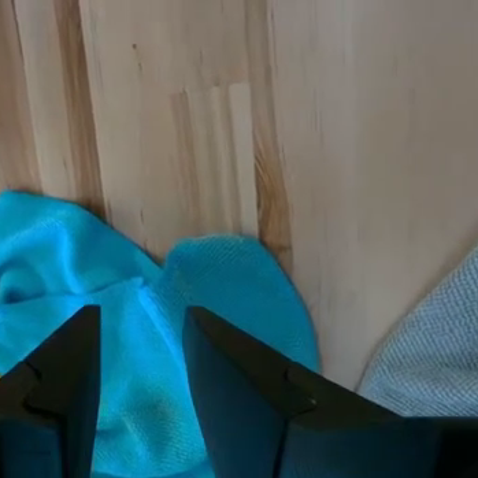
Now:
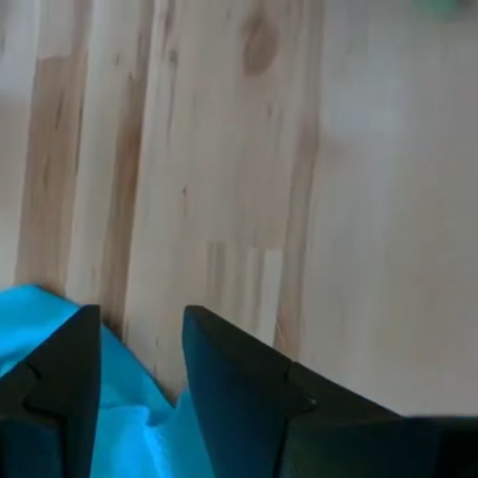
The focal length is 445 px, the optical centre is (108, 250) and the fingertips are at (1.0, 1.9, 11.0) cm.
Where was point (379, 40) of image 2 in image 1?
out of view
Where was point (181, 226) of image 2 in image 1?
[139, 86]
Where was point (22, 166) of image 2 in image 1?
out of view
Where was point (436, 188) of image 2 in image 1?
out of view
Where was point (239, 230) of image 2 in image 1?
[198, 72]
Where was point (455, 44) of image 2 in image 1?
out of view
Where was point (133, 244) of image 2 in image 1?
[95, 121]
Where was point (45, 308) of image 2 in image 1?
[27, 210]
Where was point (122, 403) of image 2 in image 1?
[119, 280]
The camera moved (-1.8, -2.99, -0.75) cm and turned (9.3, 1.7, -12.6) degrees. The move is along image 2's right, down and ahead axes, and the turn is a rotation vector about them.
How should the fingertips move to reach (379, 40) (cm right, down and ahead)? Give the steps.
Match in image 1: out of view, so can't triangulate
Depth by eye ≈ 21.1 cm
Right of the camera ≈ 13.0 cm
Down from the camera ≈ -10.1 cm
From the fingertips = (right, down, depth) − fingertips = (13.0, -10.1, 21.1) − (1.0, 1.9, 11.0) = (12.0, -12.0, 10.1) cm
Between the fingers? no
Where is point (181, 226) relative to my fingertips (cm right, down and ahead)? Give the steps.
Match in image 1: (139, 86)
Lens distortion: small
Corrected for the turn = (139, 86) rotated by (-9.3, -1.7, 12.6) degrees = (151, 172)
Shift in y = 172 − 226 = -54 px
Pixels from centre = 172 − 250 = -78 px
Depth = (focal length × move down − pixels from centre × move ahead) / shift = (445 × (-2.99) − (-78) × (-0.75)) / (-54) = (-1330.55 − 58.5) / (-54) = -1389.05 / (-54) = 25.7 cm
Right of the camera = (x − centre x) × depth / focal length = (181 − 108) × 25.7 / 445 = 4.2 cm
Down from the camera = (y − centre y) × depth / focal length = (226 − 250) × 25.7 / 445 = -1.4 cm
From the fingertips = (right, down, depth) − fingertips = (4.2, -1.4, 25.7) − (1.0, 1.9, 11.0) = (3.2, -3.3, 14.7) cm
Between the fingers? no
